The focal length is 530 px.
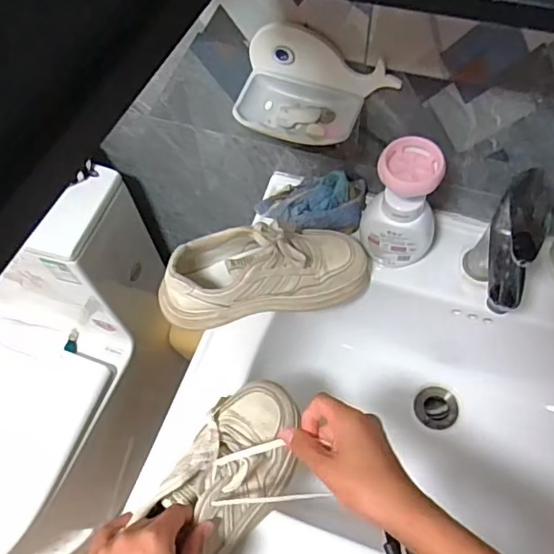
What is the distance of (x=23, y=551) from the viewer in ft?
3.387

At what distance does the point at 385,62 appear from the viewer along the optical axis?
52.2 cm

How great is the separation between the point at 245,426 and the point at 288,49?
0.378 metres

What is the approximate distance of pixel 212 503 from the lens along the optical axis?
0.451 metres

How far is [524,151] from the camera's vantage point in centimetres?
55.8

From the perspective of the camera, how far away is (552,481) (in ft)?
1.953

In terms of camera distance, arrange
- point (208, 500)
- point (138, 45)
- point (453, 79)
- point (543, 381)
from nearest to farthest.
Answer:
point (138, 45), point (208, 500), point (453, 79), point (543, 381)

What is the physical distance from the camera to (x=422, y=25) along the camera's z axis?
0.488 meters

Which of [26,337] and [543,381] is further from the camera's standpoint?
[26,337]

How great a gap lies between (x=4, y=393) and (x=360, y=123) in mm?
769

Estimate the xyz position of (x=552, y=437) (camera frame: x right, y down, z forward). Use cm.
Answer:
(32.0, 18.6, 61.2)

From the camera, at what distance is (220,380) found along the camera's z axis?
604 mm

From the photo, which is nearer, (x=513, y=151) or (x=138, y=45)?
(x=138, y=45)

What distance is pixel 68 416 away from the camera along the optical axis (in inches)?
35.22

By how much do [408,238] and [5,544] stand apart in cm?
77.9

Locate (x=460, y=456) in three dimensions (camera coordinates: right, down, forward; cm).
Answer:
(23.3, 22.8, 66.8)

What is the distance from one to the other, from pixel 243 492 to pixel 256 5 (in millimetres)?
466

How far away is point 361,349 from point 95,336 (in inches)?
20.58

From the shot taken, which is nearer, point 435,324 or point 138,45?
point 138,45

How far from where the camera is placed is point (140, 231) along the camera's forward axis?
2.892ft

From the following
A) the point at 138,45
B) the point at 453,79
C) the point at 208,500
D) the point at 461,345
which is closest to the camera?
the point at 138,45

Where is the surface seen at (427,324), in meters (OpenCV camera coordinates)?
(0.205, 0.065, 0.718)

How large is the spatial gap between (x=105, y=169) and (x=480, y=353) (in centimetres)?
58.2
